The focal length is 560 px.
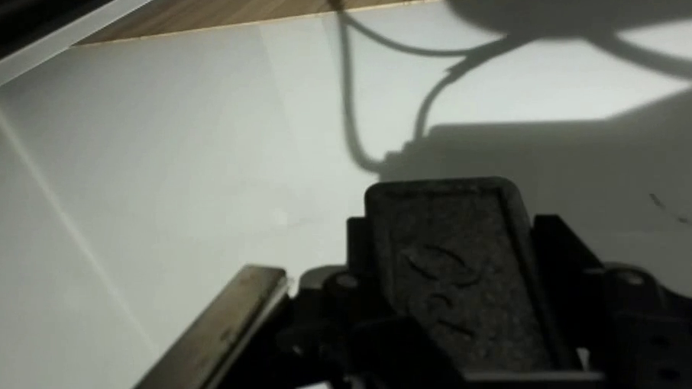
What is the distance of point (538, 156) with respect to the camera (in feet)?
0.904

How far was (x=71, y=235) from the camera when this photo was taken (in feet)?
1.121

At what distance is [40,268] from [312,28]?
13.01 inches

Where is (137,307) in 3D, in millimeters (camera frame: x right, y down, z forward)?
(-99, 54, 269)

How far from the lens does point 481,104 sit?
33.4 cm

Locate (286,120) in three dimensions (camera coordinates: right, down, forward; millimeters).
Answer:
(-41, -51, 385)

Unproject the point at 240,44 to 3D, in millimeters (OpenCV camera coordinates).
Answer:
(-105, -150, 562)

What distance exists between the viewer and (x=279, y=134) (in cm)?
37.3

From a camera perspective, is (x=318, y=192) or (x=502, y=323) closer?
(x=502, y=323)

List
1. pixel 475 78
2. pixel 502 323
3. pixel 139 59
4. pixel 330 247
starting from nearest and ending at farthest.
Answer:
pixel 502 323 → pixel 330 247 → pixel 475 78 → pixel 139 59

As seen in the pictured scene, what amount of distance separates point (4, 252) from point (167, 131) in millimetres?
137

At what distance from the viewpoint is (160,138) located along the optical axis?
16.54 inches

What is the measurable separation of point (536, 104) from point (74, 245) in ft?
0.917

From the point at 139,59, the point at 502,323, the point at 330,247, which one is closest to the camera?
the point at 502,323

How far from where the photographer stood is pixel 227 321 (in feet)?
0.351

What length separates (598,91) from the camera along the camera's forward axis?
312mm

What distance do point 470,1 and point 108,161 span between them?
0.325m

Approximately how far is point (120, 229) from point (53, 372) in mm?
99

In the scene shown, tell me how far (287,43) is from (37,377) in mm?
364

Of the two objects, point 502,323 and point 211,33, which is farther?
point 211,33

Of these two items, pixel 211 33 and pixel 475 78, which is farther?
pixel 211 33

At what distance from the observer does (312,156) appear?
1.101 feet

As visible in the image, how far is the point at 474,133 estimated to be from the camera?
1.012 ft
